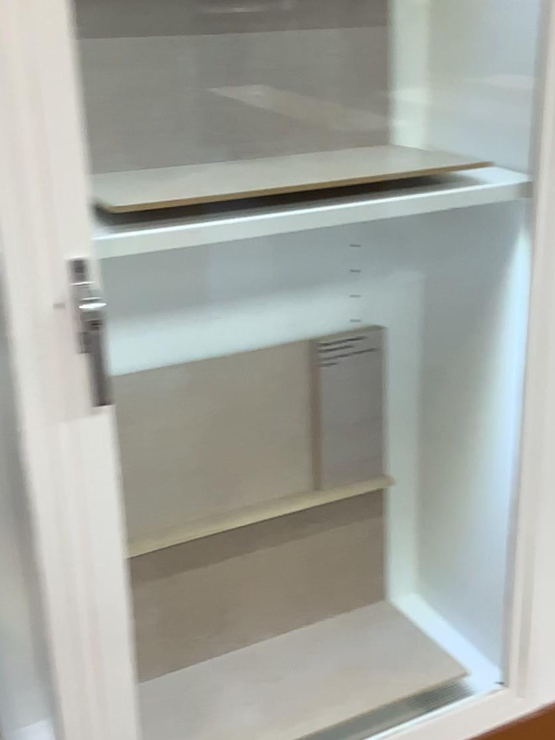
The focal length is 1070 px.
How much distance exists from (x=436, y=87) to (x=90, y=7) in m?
0.61

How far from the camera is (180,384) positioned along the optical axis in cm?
190

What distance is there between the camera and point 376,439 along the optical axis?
2.15 m

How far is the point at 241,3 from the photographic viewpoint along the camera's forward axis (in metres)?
1.70

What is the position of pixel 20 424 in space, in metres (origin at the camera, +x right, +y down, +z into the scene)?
(-0.35, 0.07, 1.49)

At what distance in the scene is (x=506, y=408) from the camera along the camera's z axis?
6.02 feet

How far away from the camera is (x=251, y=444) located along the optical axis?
200cm

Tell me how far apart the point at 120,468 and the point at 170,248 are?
535 millimetres

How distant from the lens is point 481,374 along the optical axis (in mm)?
2004

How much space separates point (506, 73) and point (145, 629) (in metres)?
1.18

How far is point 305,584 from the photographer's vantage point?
2.14 meters

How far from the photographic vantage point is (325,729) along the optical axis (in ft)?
6.22

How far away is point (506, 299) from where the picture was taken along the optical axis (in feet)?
5.88

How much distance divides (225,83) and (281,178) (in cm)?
23

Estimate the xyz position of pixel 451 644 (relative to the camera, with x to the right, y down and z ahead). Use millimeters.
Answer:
(338, 534, 2057)

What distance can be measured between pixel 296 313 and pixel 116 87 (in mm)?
536

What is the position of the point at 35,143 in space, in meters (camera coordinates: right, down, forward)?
(-0.32, -0.30, 1.45)
